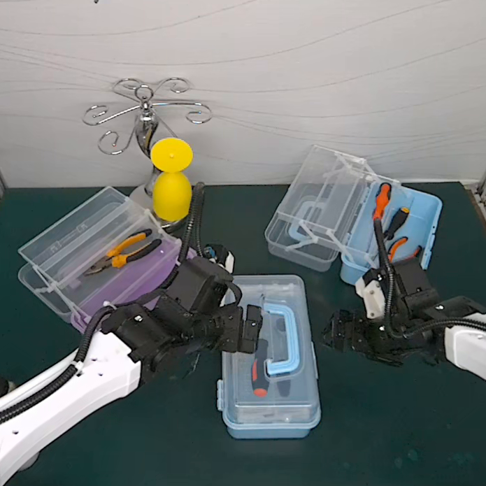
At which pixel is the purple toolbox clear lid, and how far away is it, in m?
(108, 240), 0.998 m
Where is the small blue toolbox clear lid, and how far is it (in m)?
(317, 222), 1.039 m
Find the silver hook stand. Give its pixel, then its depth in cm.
(139, 122), 96.6 cm
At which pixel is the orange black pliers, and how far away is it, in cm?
(126, 251), 99.4 cm
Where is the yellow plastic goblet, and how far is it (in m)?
(173, 191), 0.984 m
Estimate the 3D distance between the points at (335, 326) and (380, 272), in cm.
12.8
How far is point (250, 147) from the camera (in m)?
1.147
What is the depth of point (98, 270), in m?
0.972
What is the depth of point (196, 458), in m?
0.846
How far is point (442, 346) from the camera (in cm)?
63.3
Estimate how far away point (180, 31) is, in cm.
95.1
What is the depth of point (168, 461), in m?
0.837
